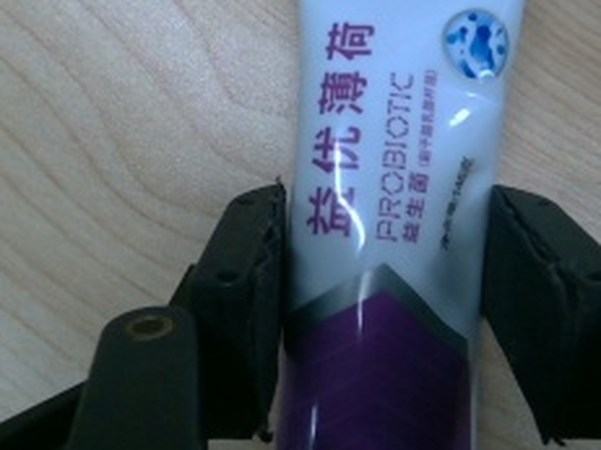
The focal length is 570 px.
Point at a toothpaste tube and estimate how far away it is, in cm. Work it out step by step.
Position in the image: (412, 14)
Edge pixels: (291, 222), (486, 231)
Size in pixels = √((486 − 291)² + (231 − 222)²) = 195 px
Real size ≈ 3.1 cm
Depth = focal length × real size / size in pixels = 570 × 3.1 / 195 = 9.1 cm
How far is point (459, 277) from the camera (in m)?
0.086
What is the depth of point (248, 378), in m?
0.070
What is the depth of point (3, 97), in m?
0.115
